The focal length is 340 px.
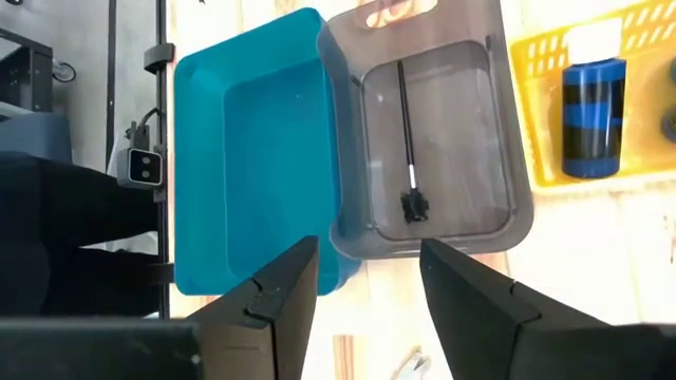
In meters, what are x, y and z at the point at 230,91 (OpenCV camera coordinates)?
(-0.134, -0.127, 0.430)

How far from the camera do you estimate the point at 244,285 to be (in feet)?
0.238

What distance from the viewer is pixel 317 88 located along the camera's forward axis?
377 millimetres

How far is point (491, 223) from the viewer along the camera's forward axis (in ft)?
0.937

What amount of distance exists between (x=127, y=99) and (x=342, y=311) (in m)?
2.128

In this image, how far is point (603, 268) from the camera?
0.251 m

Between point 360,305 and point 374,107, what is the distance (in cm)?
19.5

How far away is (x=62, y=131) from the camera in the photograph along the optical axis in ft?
4.091

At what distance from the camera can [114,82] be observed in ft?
6.676

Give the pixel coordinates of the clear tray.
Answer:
[496,126]

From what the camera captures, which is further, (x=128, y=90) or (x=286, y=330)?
(x=128, y=90)

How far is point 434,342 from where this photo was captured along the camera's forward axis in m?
0.296

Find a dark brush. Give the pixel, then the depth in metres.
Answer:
[407, 137], 0.322 metres

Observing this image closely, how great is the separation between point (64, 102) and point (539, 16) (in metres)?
2.776

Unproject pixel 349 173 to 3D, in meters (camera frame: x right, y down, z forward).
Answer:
(0.010, -0.017, 0.312)

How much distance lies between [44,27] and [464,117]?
10.856 feet

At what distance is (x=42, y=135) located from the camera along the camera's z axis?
3.940 ft

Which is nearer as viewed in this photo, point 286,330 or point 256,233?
point 286,330

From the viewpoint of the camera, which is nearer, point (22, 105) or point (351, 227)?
point (351, 227)
